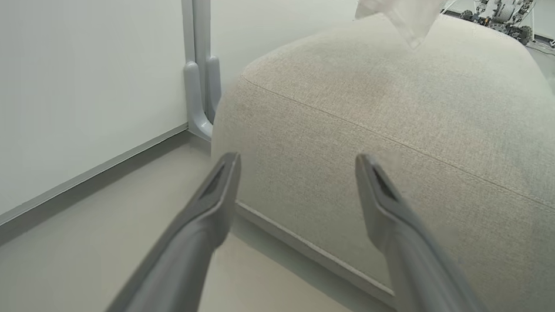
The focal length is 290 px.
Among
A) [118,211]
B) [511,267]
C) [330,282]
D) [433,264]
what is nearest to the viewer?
[433,264]

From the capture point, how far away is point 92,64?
0.496 metres

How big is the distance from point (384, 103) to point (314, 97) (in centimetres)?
9.5

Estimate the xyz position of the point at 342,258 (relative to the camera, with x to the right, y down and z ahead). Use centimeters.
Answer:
(10.2, 15.9, 44.1)

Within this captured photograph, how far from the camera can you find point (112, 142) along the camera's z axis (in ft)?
1.961

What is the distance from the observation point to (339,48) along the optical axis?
1.628 ft

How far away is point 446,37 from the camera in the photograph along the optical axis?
25.24 inches

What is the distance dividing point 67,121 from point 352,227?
1.680ft

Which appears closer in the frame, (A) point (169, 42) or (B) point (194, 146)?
(A) point (169, 42)

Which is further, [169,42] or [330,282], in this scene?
[169,42]

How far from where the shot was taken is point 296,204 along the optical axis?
0.433 m

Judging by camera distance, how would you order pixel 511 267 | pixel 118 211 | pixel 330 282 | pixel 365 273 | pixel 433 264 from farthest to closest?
1. pixel 118 211
2. pixel 330 282
3. pixel 365 273
4. pixel 511 267
5. pixel 433 264

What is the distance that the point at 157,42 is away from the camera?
581 millimetres

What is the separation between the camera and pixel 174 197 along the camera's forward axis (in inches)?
25.71

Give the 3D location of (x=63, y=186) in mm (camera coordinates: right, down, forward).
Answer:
(-407, 57, 551)

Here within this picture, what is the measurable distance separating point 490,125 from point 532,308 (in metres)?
0.227

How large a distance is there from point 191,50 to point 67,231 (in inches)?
17.98

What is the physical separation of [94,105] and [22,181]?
0.174 metres

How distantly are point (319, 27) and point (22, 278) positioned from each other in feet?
3.718

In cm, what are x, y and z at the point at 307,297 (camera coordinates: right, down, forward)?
(5.5, 25.4, 51.4)

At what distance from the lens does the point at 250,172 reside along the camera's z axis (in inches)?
17.94

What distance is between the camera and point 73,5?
43.1 centimetres

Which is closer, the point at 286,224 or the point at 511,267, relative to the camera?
the point at 511,267
